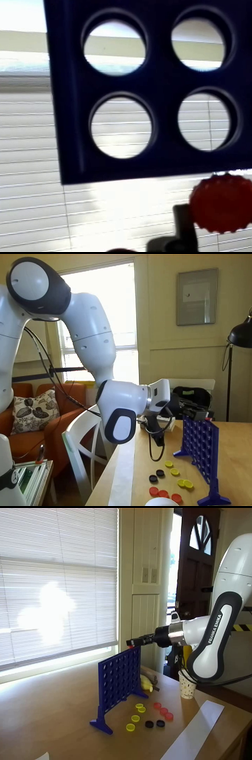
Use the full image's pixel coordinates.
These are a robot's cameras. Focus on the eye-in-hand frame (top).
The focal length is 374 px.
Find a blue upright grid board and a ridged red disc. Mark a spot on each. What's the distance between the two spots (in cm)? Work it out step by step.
Blue upright grid board: pixel (156, 172), depth: about 15.4 cm
Ridged red disc: pixel (225, 203), depth: about 15.5 cm
Difference across the image: about 3.1 cm
Depth difference = 15.5 - 15.4 = 0.1 cm
Distance = sqrt(difference across the image^2 + depth difference^2) = sqrt(3.1^2 + 0.1^2) = 3.1 cm
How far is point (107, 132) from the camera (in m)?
0.74
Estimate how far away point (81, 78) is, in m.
0.15
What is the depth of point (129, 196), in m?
0.77
